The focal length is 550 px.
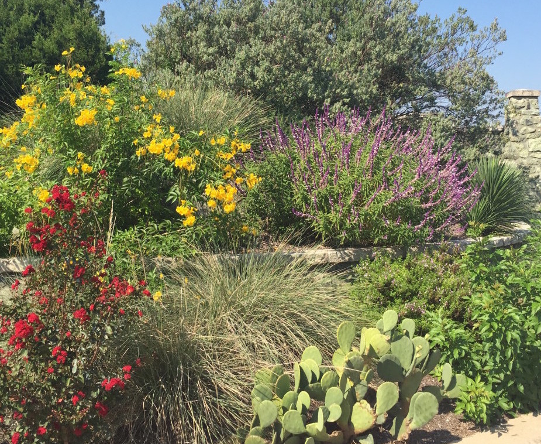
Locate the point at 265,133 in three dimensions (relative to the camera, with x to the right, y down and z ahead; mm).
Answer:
(-70, -1311, 8097)

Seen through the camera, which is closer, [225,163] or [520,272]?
[520,272]

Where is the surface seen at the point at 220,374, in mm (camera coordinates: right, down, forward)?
(-332, 1005, 3617)

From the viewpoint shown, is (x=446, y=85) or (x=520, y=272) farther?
(x=446, y=85)

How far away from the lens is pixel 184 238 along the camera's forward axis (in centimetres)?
475

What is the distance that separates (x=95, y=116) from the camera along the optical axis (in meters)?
5.13

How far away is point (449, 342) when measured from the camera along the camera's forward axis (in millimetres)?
3890

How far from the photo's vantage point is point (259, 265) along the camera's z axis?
481 cm

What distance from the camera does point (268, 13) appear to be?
9.60 m

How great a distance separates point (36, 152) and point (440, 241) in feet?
14.7

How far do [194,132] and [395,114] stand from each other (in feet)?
18.7

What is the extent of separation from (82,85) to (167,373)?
14.3ft

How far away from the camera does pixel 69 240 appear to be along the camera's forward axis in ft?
10.3

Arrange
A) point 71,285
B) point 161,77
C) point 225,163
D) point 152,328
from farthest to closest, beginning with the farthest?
point 161,77, point 225,163, point 152,328, point 71,285

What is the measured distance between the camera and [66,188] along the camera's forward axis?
319cm

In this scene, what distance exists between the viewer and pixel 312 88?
347 inches

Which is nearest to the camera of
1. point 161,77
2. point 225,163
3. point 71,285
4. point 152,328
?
point 71,285

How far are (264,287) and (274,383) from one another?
105cm

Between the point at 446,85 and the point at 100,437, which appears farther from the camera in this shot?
the point at 446,85

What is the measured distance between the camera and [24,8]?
417 inches

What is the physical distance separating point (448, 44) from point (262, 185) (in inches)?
253

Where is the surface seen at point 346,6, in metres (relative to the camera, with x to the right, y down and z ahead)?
(1.64, -4.64, 11.77)

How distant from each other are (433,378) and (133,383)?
7.99 ft
